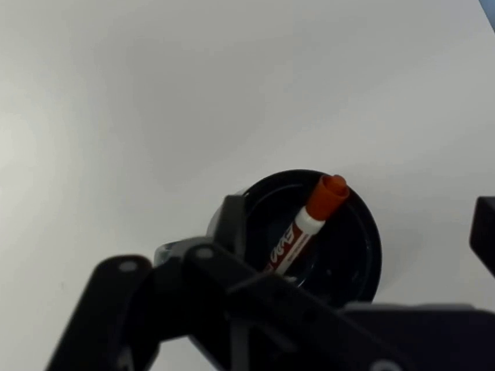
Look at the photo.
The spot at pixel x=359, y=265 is 0.088 m above the work surface.
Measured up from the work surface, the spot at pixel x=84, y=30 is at 0.000 m.
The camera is 0.329 m above the work surface.
